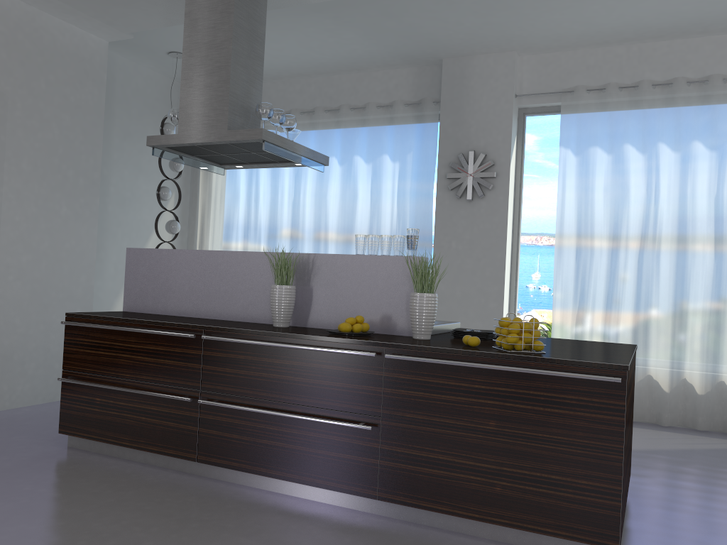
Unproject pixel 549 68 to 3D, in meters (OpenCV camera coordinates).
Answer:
(1.84, -2.01, 6.21)

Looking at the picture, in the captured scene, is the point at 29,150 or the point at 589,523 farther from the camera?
the point at 29,150

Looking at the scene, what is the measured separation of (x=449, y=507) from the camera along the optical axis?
9.49 feet

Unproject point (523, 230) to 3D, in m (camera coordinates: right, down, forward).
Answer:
(1.62, -0.43, 6.38)

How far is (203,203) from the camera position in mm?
7822

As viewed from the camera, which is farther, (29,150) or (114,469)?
(29,150)

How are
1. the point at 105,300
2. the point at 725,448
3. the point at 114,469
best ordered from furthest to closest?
the point at 105,300 → the point at 725,448 → the point at 114,469

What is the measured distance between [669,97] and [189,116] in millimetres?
4212

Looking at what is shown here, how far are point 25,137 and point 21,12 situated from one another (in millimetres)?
965

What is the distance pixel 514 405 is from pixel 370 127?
15.3 feet

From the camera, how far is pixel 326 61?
6.77 meters

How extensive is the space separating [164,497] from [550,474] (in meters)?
1.89

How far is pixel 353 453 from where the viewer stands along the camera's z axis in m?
3.11

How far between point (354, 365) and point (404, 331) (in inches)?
19.8

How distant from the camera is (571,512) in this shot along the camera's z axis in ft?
8.75

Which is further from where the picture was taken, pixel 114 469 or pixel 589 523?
pixel 114 469

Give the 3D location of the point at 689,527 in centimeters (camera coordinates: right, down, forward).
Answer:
(163, 127, 314)

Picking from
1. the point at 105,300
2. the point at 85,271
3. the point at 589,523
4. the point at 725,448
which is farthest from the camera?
the point at 105,300

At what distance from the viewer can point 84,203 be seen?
553 cm

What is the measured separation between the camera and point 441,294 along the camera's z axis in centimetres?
643

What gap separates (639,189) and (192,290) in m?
4.07

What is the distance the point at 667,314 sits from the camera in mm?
5596

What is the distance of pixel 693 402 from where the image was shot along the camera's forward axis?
5503mm
